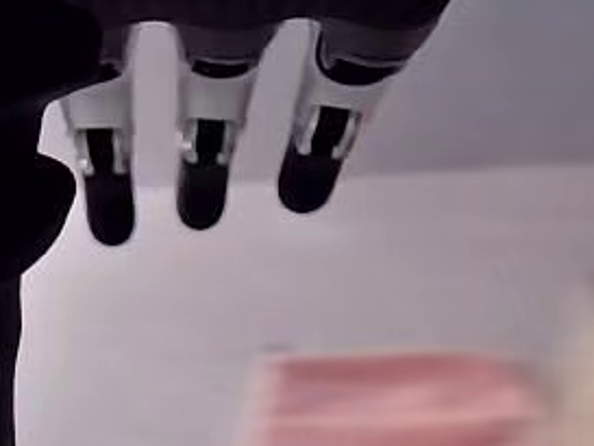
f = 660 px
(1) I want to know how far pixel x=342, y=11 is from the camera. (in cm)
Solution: Approximately 10.2 cm.
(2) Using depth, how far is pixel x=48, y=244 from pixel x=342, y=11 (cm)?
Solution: Somewhere around 5.7 cm.
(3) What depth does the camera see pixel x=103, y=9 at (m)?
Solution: The depth is 0.088 m.
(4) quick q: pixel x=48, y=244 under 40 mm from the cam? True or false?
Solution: false
